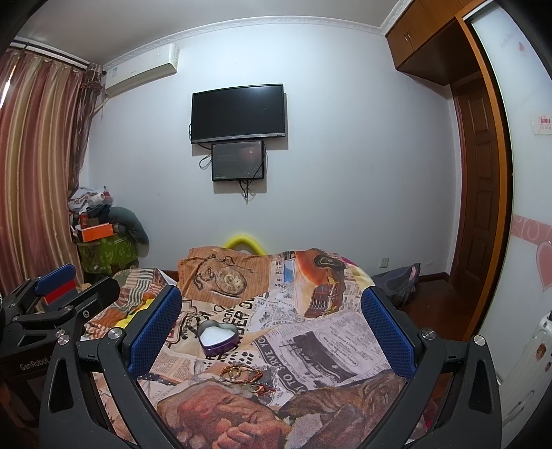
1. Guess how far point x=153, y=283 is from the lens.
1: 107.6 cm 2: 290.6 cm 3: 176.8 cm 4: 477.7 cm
1
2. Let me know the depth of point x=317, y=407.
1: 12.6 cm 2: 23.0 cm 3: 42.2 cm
2
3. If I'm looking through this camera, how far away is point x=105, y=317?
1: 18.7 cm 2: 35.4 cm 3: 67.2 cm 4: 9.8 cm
3
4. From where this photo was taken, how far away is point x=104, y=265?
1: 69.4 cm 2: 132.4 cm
2
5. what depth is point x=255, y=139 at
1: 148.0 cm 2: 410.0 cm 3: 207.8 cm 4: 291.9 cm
1
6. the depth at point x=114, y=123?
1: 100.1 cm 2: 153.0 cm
2
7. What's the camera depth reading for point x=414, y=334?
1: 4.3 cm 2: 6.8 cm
2
